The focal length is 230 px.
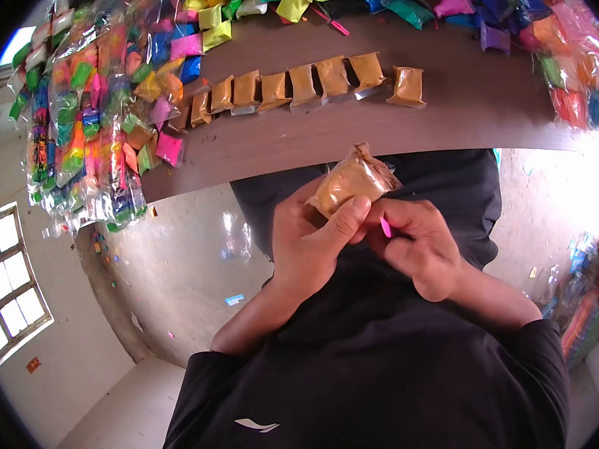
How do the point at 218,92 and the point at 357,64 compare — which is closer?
the point at 357,64

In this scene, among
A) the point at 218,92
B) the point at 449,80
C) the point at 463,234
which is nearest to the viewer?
the point at 449,80

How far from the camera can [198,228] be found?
4.160ft

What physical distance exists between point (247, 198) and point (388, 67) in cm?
36.5

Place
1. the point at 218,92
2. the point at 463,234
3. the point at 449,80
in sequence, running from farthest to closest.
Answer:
the point at 463,234, the point at 218,92, the point at 449,80

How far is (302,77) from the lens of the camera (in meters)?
0.267

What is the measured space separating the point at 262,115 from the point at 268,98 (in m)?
0.038

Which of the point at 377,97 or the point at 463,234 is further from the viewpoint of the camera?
the point at 463,234

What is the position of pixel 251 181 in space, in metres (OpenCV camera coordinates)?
(-0.098, -0.086, 0.455)

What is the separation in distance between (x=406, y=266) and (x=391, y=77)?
0.255 meters

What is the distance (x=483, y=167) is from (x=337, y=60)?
0.309m

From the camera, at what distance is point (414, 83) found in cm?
22.6

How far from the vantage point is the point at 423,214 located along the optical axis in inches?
6.65

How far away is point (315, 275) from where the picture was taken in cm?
19.7

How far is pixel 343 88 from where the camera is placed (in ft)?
0.852

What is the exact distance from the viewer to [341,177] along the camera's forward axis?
183mm

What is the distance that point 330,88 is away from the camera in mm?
262

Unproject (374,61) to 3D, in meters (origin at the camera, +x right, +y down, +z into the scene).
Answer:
(0.094, -0.211, 0.230)

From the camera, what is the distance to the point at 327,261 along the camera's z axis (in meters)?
0.191

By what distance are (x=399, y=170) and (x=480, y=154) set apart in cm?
17.1

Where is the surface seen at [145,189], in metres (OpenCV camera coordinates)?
(-0.365, -0.082, 0.449)

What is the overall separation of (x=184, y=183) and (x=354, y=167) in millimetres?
353
